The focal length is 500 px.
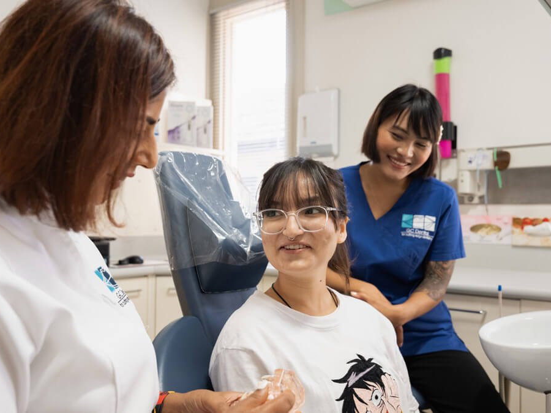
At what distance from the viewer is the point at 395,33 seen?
276cm

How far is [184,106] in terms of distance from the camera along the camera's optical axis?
3371 millimetres

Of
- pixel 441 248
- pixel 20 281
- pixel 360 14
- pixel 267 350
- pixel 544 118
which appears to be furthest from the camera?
pixel 360 14

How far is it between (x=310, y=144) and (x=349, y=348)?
203 centimetres

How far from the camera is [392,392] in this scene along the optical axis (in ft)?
3.78

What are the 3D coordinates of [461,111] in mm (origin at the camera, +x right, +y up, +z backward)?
(946, 483, -2541)

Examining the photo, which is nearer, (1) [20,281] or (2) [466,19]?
(1) [20,281]

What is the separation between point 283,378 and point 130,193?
2287mm

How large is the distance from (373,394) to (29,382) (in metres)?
0.77

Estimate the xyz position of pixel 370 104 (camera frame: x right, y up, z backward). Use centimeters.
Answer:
(54, 58, -286)

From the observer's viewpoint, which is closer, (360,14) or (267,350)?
(267,350)

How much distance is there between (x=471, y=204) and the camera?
251 cm

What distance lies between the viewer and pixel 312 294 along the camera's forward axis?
1200 millimetres

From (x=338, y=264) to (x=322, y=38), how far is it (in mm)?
2015

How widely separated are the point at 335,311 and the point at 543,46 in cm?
184

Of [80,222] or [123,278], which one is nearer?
[80,222]

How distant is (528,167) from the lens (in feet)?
7.66

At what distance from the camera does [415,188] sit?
5.55 feet

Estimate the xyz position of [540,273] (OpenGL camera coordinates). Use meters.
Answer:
(1.19, -0.30, -2.24)

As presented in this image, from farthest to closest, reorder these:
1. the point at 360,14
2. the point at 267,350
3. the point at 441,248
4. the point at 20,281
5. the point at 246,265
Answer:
the point at 360,14 → the point at 441,248 → the point at 246,265 → the point at 267,350 → the point at 20,281

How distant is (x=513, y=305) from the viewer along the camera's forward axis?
1807 mm

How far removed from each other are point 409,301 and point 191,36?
2.78m

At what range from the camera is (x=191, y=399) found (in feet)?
2.81
